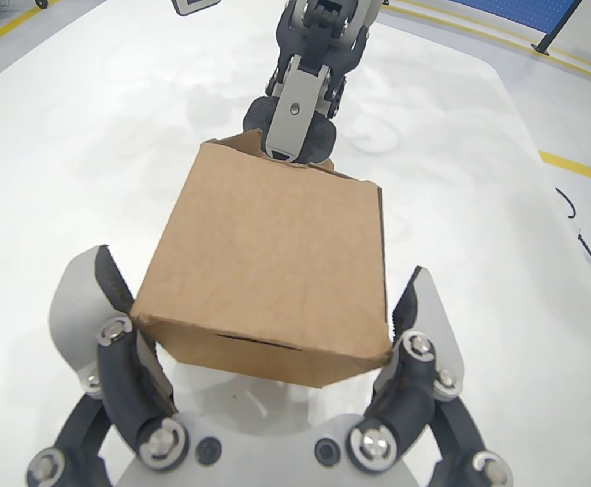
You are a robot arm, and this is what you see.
Checking: how far is the carton at (271, 270) from the surface at (116, 291) in cm?
5.1 centimeters
How far is the surface at (74, 151) from the surface at (78, 366) in cm?
20.4 centimeters
Give me the depth of the carton at (271, 270). In cm, please.
9.4 centimeters
